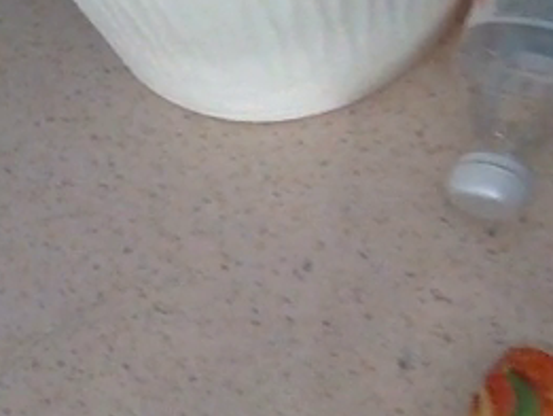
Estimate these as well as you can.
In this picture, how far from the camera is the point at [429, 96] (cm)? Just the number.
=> 43.4
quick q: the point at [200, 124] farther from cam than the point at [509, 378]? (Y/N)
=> Y
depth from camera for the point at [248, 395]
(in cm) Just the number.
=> 39.2
